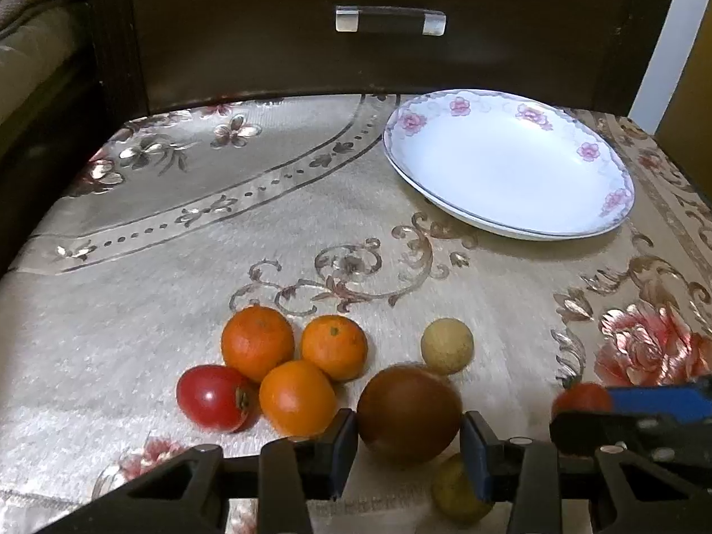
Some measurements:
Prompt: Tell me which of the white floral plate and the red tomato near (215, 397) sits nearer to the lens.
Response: the red tomato

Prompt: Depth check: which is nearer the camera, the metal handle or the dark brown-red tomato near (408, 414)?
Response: the dark brown-red tomato

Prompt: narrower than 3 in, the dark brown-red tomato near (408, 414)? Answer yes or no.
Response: yes

